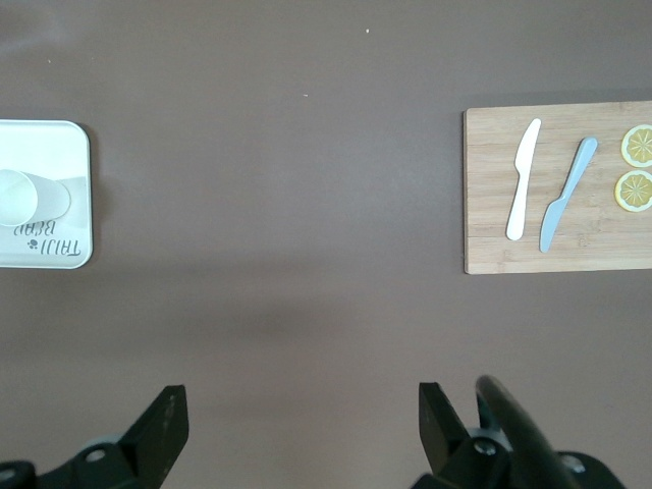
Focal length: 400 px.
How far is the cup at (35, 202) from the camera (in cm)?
53.0
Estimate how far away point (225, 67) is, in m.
0.572
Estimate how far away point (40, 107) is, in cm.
58.2
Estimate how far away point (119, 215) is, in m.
0.595
